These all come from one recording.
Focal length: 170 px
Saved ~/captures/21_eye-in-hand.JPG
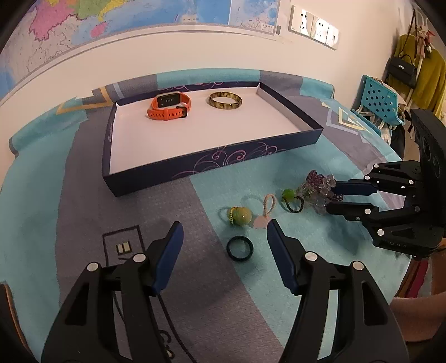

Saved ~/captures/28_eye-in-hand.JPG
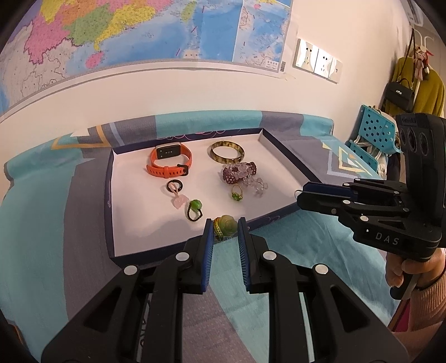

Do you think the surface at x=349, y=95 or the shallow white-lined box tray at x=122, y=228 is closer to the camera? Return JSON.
{"answer": "shallow white-lined box tray at x=122, y=228"}
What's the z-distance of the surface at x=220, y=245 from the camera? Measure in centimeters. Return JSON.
{"answer_cm": 18.0}
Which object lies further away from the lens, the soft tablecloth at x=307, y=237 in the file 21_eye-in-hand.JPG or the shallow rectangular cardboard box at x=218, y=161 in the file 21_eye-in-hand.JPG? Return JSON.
{"answer": "shallow rectangular cardboard box"}
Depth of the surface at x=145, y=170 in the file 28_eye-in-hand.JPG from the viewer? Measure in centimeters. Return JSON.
{"answer_cm": 24.4}
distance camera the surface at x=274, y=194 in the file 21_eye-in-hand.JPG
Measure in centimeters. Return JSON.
{"answer_cm": 17.4}
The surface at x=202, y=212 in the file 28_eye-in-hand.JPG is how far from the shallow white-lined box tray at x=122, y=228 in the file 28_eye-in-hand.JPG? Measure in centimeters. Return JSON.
{"answer_cm": 10.2}
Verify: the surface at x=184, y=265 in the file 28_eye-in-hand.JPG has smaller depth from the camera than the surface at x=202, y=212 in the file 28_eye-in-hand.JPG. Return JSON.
{"answer": true}
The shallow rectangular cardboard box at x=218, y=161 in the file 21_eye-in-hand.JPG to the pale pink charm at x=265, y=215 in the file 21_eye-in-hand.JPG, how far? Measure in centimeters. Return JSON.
{"answer_cm": 7.4}
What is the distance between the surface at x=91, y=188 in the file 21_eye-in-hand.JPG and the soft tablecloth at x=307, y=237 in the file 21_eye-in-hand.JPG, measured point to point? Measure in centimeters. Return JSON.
{"answer_cm": 23.4}
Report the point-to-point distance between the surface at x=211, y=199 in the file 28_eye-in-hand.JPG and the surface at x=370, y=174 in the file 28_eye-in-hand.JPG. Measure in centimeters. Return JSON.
{"answer_cm": 44.5}
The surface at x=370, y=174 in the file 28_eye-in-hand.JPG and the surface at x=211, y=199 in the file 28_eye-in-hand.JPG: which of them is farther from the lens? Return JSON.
{"answer": "surface at x=370, y=174 in the file 28_eye-in-hand.JPG"}
